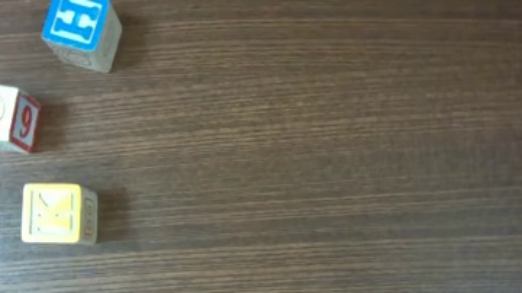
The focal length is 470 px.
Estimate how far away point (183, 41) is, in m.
0.28
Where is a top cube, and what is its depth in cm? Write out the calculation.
Position in the image: (80, 34)
Edge pixels: (45, 19), (118, 39)
Size in the image = sqrt((118 - 45)**2 + (39 - 19)**2) = 76 px
True size ~ 3.9 cm
Depth = focal length * true size / size in the image = 470 * 3.9 / 76 = 24.1 cm
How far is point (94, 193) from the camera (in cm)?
26.1
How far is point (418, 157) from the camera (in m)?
0.27
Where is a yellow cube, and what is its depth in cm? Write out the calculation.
Position in the image: (61, 203)
Edge pixels: (59, 184), (59, 242)
Size in the image = 242 - 184 = 58 px
True size ~ 2.9 cm
Depth = focal length * true size / size in the image = 470 * 2.9 / 58 = 23.5 cm
